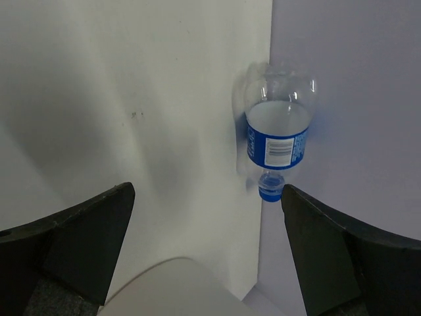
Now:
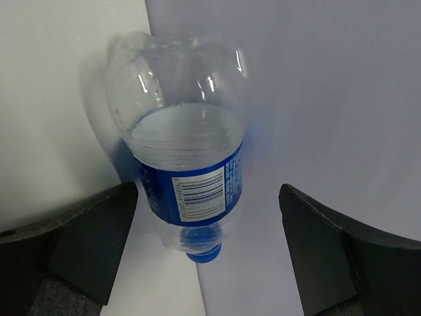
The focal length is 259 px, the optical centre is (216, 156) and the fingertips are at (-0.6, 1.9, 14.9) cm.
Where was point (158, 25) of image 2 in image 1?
[274, 55]
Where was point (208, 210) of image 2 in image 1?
[280, 162]
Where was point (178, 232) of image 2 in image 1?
[261, 171]
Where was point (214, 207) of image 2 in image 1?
[284, 160]
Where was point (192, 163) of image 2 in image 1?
[277, 132]
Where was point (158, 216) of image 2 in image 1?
[252, 160]
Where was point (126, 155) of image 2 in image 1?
[243, 122]
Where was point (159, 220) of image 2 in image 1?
[252, 163]
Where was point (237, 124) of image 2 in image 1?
[306, 116]
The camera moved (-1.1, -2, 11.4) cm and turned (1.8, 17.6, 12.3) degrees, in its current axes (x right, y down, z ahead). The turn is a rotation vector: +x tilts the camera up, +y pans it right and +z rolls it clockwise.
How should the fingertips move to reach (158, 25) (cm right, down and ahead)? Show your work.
Same point in image 1: (274, 55)
Lens distortion: small
Corrected for the turn = (274, 55) rotated by (-1.8, -17.6, -12.3) degrees = (172, 64)
Disparity in y = 64 - 25 = 39 px
Pixels from centre = 64 - 156 = -92 px
Depth = (focal length * move down - pixels from centre * move ahead) / disparity = (259 * (-2) - (-92) * 11.4) / 39 = (-518 - (-1048.8)) / 39 = 530.8 / 39 = 13.6 cm
Right of the camera = (x - centre x) * depth / focal length = (158 - 216) * 13.6 / 259 = -3.0 cm
Down from the camera = (y - centre y) * depth / focal length = (25 - 156) * 13.6 / 259 = -6.9 cm
From the fingertips = (right, down, depth) - fingertips = (-3.0, -6.9, 13.6) - (-0.6, 1.9, 14.9) = (-2.4, -8.8, -1.3) cm
Is that point where the fingertips would close? no
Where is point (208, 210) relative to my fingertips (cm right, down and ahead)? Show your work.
Same point in image 1: (280, 162)
Lens distortion: small
Corrected for the turn = (280, 162) rotated by (-1.8, -17.6, -12.3) degrees = (200, 165)
Disparity in y = 165 - 210 = -45 px
Pixels from centre = 165 - 156 = 9 px
Depth = (focal length * move down - pixels from centre * move ahead) / disparity = (259 * (-2) - 9 * 11.4) / (-45) = (-518 - 102.6) / (-45) = -620.6 / (-45) = 13.8 cm
Right of the camera = (x - centre x) * depth / focal length = (208 - 216) * 13.8 / 259 = -0.4 cm
Down from the camera = (y - centre y) * depth / focal length = (210 - 156) * 13.8 / 259 = 2.9 cm
From the fingertips = (right, down, depth) - fingertips = (-0.4, 2.9, 13.8) - (-0.6, 1.9, 14.9) = (0.2, 1.0, -1.1) cm
Is that point where the fingertips would close? yes
